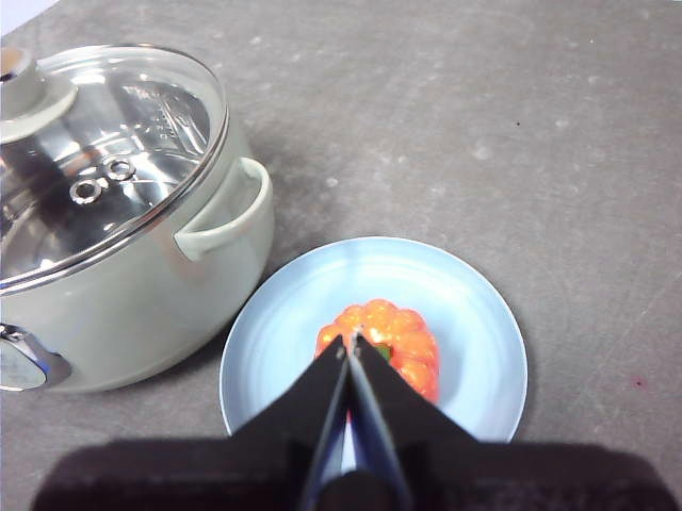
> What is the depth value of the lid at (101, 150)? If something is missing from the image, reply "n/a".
0.408 m
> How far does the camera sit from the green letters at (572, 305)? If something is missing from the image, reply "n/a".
n/a
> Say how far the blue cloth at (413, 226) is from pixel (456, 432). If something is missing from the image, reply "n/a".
n/a
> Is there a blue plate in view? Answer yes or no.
Yes
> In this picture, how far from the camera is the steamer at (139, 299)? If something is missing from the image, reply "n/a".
0.277 m
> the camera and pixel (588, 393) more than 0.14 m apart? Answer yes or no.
Yes
